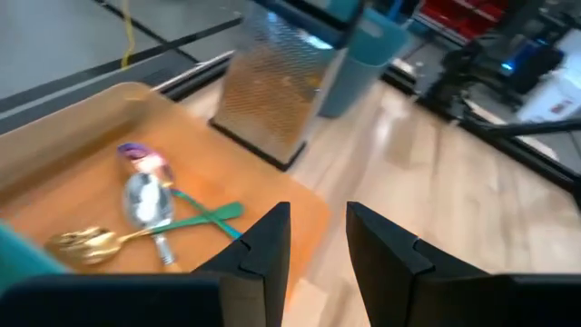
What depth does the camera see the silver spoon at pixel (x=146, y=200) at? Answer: 27.8 centimeters
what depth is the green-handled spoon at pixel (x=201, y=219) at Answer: 30.4 centimeters
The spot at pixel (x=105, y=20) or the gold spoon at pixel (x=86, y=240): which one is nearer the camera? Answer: The gold spoon at pixel (x=86, y=240)
